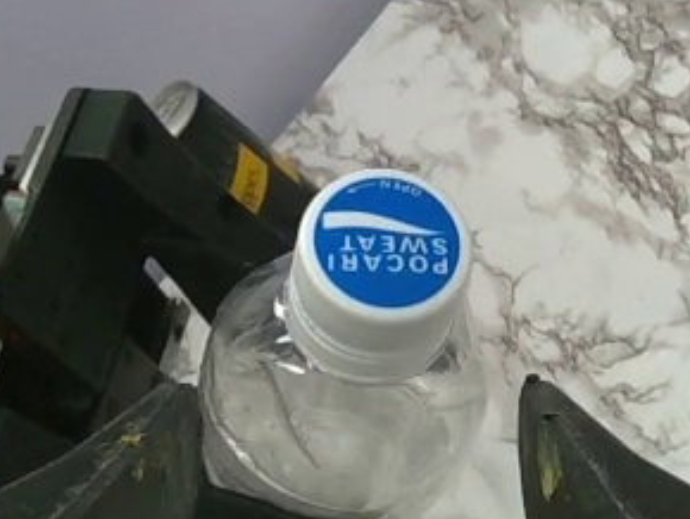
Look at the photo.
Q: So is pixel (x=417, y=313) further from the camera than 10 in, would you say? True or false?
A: False
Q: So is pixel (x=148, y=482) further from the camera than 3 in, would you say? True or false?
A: True
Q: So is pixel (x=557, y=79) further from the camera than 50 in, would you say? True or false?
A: False
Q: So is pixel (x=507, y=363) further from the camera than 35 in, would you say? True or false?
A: False
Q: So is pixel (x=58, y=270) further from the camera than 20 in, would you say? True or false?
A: False
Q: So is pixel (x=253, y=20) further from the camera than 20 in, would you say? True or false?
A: True
